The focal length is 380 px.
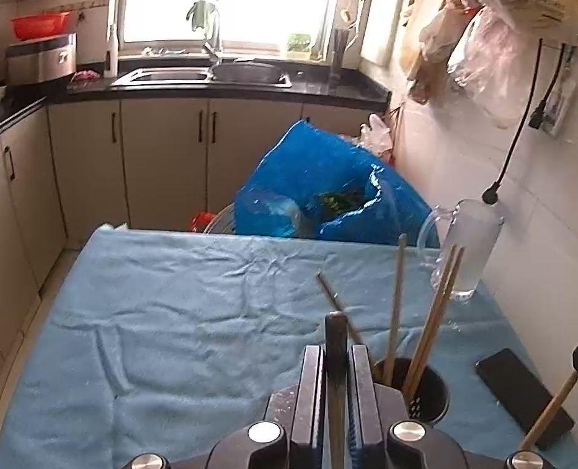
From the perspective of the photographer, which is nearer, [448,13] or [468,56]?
[468,56]

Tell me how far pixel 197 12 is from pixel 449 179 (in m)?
1.345

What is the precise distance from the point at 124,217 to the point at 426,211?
1.347m

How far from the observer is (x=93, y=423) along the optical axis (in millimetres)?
337

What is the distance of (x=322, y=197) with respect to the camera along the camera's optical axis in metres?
0.947

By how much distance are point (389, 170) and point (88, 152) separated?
4.150 ft

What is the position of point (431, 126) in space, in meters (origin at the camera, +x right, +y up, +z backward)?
(0.432, 0.339, -1.084)

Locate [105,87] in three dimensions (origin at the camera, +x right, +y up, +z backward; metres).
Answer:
(-0.779, 0.614, -1.378)

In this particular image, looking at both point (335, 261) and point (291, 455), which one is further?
point (335, 261)

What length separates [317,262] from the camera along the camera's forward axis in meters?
0.626

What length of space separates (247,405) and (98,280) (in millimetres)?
305

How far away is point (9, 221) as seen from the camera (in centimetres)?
113.4

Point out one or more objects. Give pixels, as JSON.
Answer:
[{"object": "chopstick", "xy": [335, 402]}]

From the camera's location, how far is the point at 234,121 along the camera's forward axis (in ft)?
4.795

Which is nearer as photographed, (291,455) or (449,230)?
(291,455)

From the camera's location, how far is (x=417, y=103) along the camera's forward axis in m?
1.092

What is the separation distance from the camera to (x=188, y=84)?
1.415 m

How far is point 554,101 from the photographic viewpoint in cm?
55.2
